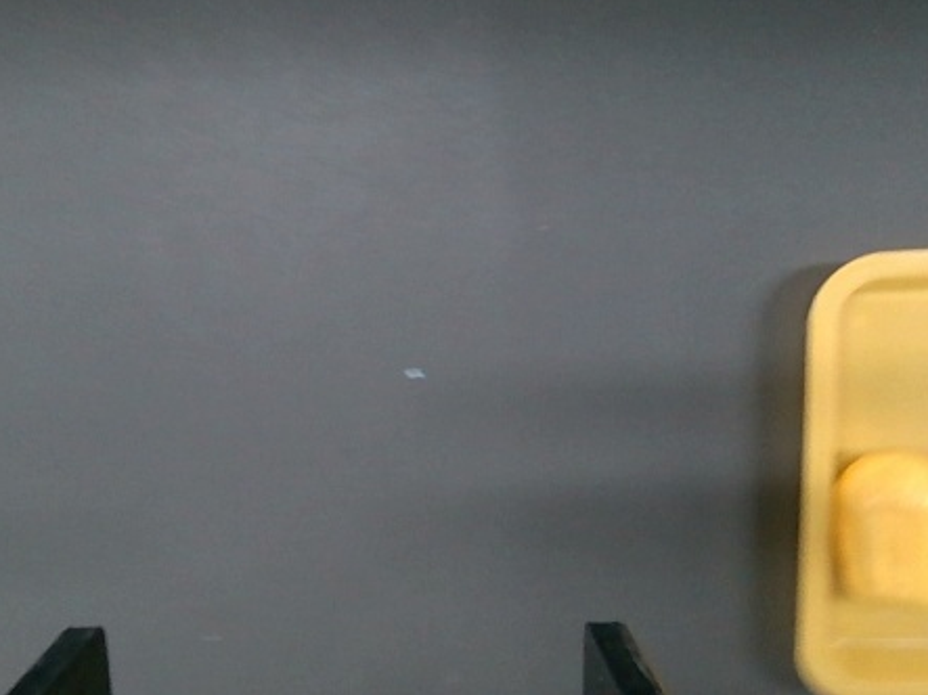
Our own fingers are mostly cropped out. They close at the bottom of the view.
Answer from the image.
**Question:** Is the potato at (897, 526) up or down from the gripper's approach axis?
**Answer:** Go down.

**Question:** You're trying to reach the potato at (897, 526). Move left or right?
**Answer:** For the potato at (897, 526), it's right.

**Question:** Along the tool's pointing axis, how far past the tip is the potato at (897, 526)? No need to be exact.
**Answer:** Approx. 27 centimetres.

